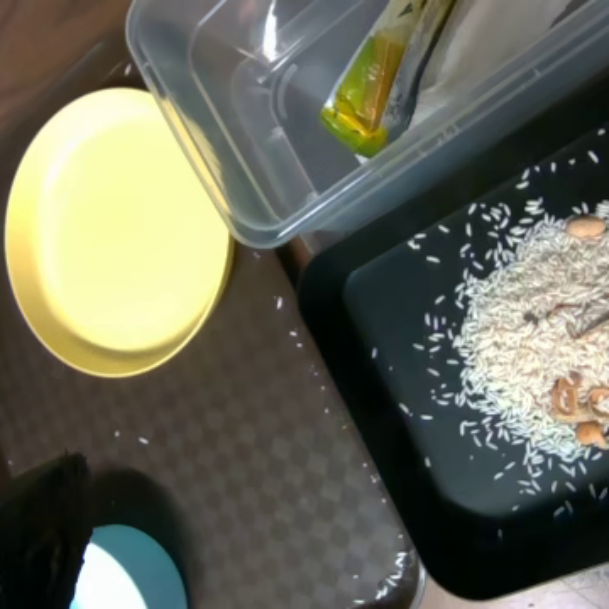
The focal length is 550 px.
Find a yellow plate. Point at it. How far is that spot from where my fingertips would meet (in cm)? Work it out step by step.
Where the fingertips would meet: at (355, 503), depth ≈ 9.5 cm
Yellow plate: at (119, 242), depth ≈ 37.1 cm
Forward = object depth - fingertip depth = 37.1 - 9.5 = 27.6 cm
Right of the fingertips ≈ -16.1 cm
Down from the fingertips ≈ -7.5 cm
Straight-line distance = √(forward² + right² + down²) = √(27.6² + (-16.1)² + (-7.5)²) = 32.8 cm
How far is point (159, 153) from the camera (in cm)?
35.6
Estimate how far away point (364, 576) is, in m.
0.316
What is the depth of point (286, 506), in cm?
33.3
